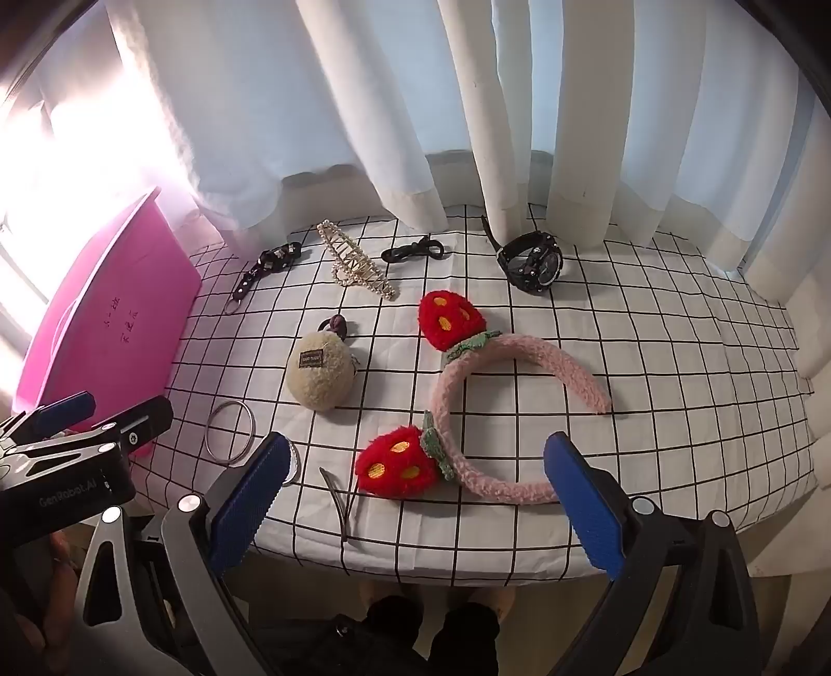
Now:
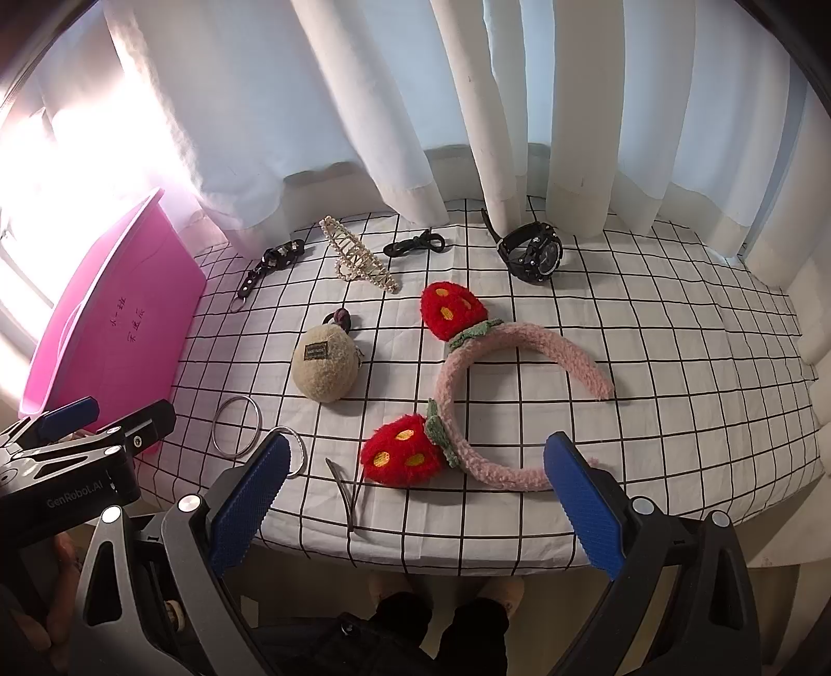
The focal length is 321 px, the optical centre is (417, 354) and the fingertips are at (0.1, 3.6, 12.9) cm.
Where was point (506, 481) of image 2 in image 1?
[501, 495]
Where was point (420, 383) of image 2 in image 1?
[416, 393]
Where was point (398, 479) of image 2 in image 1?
[392, 490]
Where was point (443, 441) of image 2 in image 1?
[439, 454]
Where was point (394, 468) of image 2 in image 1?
[389, 480]
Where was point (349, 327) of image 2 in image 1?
[345, 334]
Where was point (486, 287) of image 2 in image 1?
[485, 296]
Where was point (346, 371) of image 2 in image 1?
[341, 380]
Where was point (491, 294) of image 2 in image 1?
[490, 304]
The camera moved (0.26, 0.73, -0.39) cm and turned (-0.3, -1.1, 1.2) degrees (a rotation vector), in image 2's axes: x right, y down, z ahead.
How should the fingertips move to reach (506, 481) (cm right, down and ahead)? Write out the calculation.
Match in image 1: (501, 495)
Lens distortion: too large to triangulate
Depth ≈ 22.0 cm
Right of the camera ≈ 6.6 cm
Down from the camera ≈ 9.5 cm
From the fingertips = (right, down, depth) - fingertips = (6.6, 9.5, 22.0) - (0.1, 3.6, 12.9) = (6.5, 5.9, 9.1) cm
Between the fingers? no
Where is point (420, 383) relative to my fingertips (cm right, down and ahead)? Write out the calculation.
Match in image 1: (416, 393)
Lens distortion: small
Without the rotation = (416, 393) rotated by (0.3, 1.1, -1.2) degrees = (423, 391)
Disparity in y = 391 - 383 = 8 px, too small to triangulate
Depth ≈ 29.5 cm
Right of the camera = (x - centre x) × depth / focal length = (420 - 417) × 29.5 / 321 = 0.3 cm
Down from the camera = (y - centre y) × depth / focal length = (383 - 354) × 29.5 / 321 = 2.7 cm
From the fingertips = (right, down, depth) - fingertips = (0.3, 2.7, 29.5) - (0.1, 3.6, 12.9) = (0.2, -0.9, 16.6) cm
Between the fingers? no
